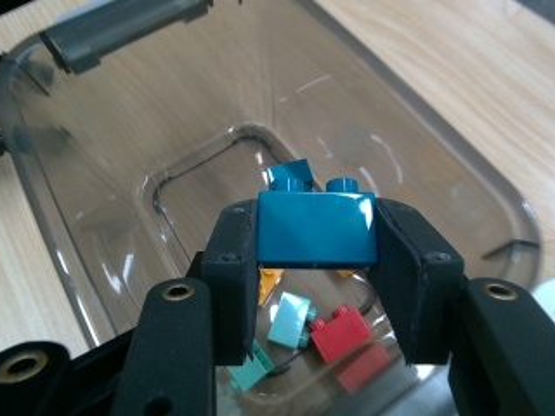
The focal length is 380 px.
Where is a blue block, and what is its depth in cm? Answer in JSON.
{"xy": [316, 227], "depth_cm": 9.6}
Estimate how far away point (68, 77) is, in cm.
21.7
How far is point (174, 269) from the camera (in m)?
0.272
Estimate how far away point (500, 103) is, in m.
0.323
